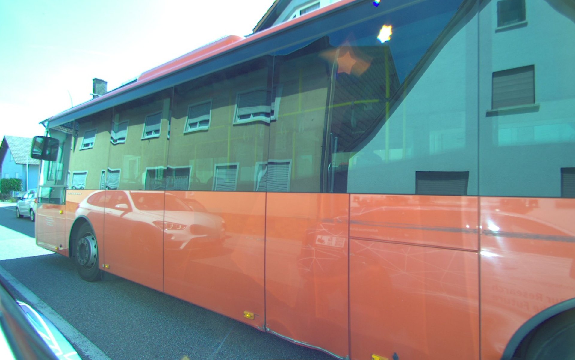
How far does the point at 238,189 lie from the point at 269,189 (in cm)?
33

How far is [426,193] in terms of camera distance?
1786mm

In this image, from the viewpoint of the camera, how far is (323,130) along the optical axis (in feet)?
7.14

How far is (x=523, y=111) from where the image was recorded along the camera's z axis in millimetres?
1563

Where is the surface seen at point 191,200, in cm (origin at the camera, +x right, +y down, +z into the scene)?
(-94, 22, 307)

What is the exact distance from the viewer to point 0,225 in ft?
41.3

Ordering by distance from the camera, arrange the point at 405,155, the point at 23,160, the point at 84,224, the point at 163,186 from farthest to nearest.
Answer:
the point at 23,160
the point at 84,224
the point at 163,186
the point at 405,155

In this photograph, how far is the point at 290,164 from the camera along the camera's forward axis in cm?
243

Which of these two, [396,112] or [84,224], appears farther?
[84,224]

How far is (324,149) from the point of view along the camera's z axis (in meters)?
2.19

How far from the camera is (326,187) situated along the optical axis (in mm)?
2195

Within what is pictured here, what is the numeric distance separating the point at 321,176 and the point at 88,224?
14.9ft

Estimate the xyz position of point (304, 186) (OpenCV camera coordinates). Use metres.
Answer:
(0.16, 0.05, 2.27)

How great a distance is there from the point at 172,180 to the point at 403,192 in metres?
2.44

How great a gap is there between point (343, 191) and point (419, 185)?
1.57ft

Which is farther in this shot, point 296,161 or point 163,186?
point 163,186

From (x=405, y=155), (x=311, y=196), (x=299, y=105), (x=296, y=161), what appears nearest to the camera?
(x=405, y=155)

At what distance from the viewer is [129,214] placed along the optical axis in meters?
3.78

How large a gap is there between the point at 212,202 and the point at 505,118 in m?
2.36

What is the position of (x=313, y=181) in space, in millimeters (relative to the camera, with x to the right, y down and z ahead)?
(225, 21, 2232)

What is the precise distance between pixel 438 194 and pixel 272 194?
1.22 meters

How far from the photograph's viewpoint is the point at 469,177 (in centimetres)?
163
